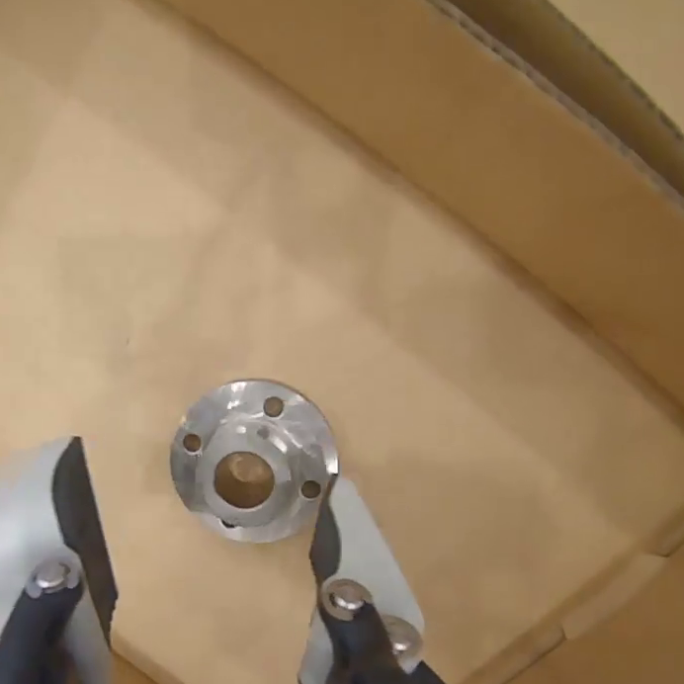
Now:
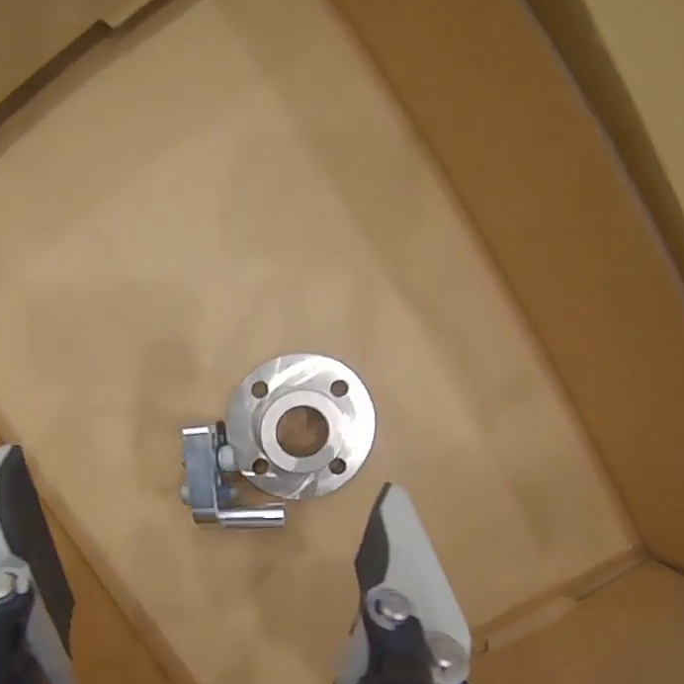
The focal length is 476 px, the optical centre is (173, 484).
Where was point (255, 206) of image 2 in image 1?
[117, 244]
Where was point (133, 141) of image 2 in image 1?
out of view
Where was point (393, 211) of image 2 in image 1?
[270, 183]
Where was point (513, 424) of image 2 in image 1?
[513, 378]
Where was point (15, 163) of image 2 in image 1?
out of view
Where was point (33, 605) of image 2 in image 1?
on the gripper
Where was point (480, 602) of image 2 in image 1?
[540, 587]
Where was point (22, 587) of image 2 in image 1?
on the gripper
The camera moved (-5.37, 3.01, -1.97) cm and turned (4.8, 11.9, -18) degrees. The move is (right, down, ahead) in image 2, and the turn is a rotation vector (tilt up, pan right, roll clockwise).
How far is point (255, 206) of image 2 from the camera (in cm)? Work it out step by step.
In image 1: (117, 244)
Lens distortion: small
Corrected for the turn = (117, 244) rotated by (-4.8, -11.9, 18) degrees = (91, 265)
Disparity in x = 91 - 255 = -164 px
Pixels from centre = 91 - 173 = -82 px
Depth = (focal length * move right - pixels from centre * move ahead) / disparity = (476 * (-5.37) - (-82) * (-1.97)) / (-164) = (-2556.12 - 161.54) / (-164) = -2717.66 / (-164) = 16.6 cm
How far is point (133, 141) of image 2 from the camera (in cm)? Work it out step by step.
In image 1: out of view, so can't triangulate
Estimated depth: about 16.5 cm
